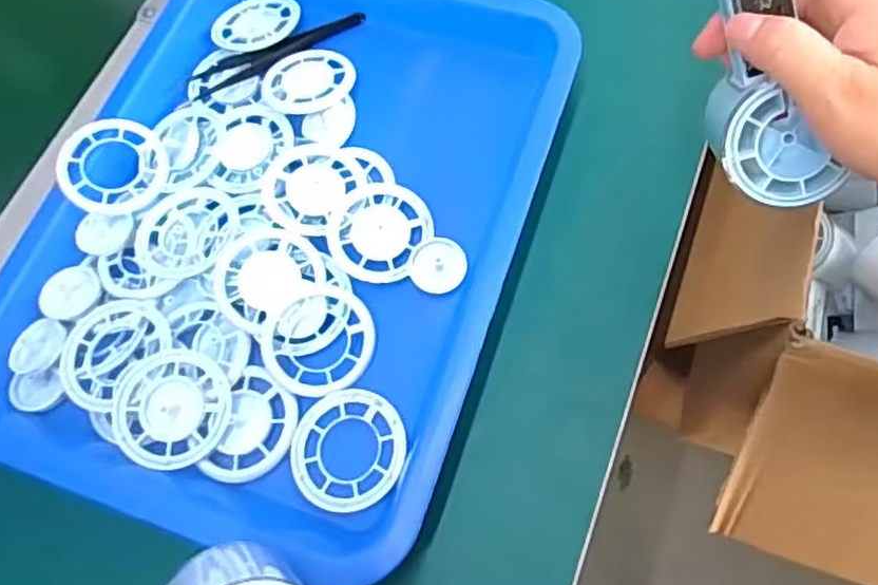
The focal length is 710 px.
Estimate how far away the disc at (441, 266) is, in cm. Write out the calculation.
Edge pixels: (438, 237), (438, 296)
True span ≈ 3.3 cm
Span in pixels = 296 - 237 = 59 px
Distance = focal length * true span / span in pixels = 710 * 3.3 / 59 = 39.7 cm
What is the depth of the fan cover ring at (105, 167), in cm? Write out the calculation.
Edge pixels: (55, 167), (169, 167)
True span ≈ 6.7 cm
Span in pixels = 169 - 55 = 114 px
Distance = focal length * true span / span in pixels = 710 * 6.7 / 114 = 41.7 cm
